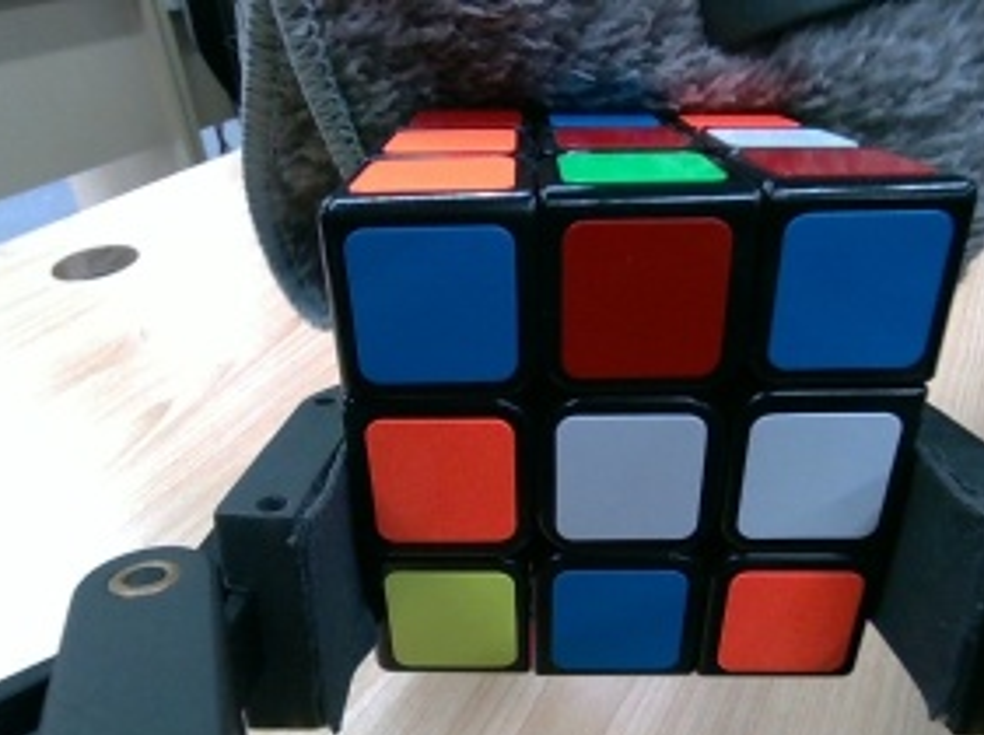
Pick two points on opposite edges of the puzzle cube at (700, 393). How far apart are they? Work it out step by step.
Actual size ≈ 5.9 cm
Opposite edges: (348, 393), (922, 393)
Size in pixels = 922 - 348 = 574 px
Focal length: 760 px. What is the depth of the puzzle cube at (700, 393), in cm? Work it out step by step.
Depth = focal length · actual size / size in pixels = 760 · 5.9 / 574 = 7.8 cm
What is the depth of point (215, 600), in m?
0.067
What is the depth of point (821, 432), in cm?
7.9
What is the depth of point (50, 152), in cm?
153.8
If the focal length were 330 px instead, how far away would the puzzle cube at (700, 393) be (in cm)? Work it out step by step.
Depth = focal length · actual size / size in pixels = 330 · 5.9 / 574 = 3.4 cm
